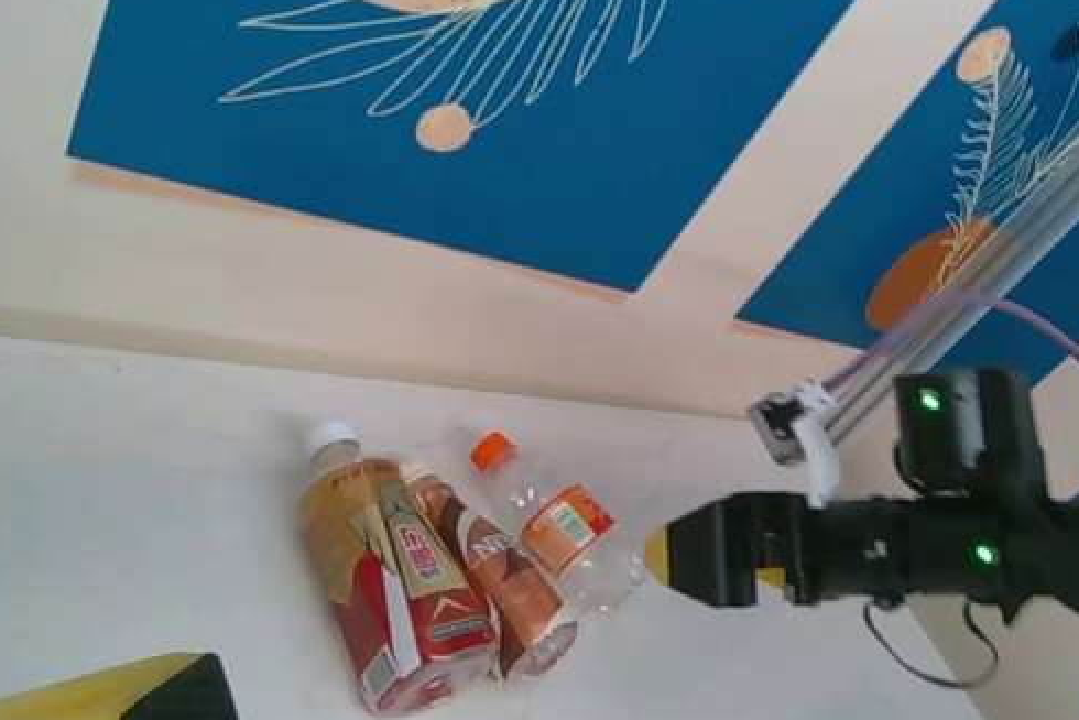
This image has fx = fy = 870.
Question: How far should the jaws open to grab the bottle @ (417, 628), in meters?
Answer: A grasp on the bottle @ (417, 628) requires a jaw opening of about 0.066 m.

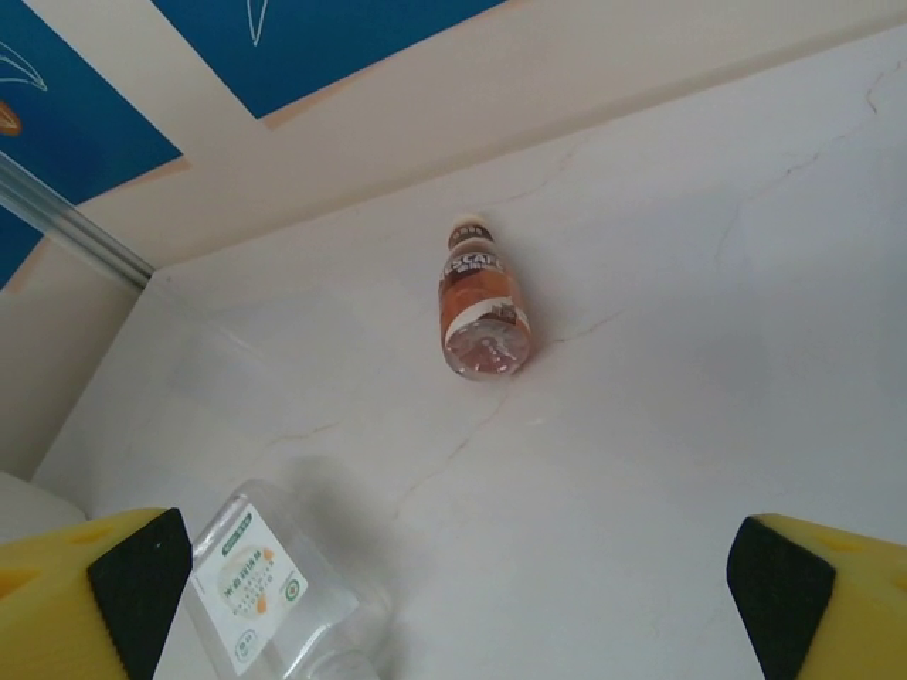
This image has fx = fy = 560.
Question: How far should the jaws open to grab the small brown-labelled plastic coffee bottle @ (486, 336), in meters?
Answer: A grasp on the small brown-labelled plastic coffee bottle @ (486, 336) requires a jaw opening of about 0.053 m.

